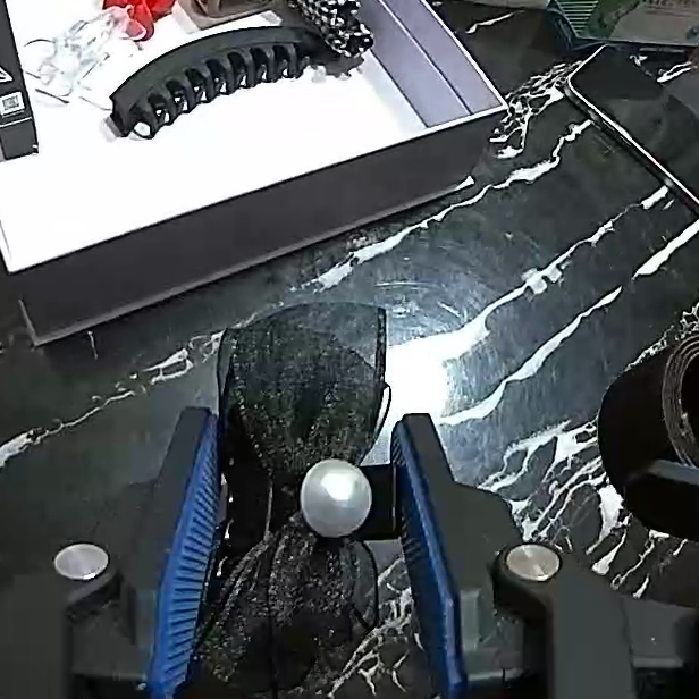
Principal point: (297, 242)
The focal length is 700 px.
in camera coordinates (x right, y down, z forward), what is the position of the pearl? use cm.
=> [0.5, 3.4, 9.4]
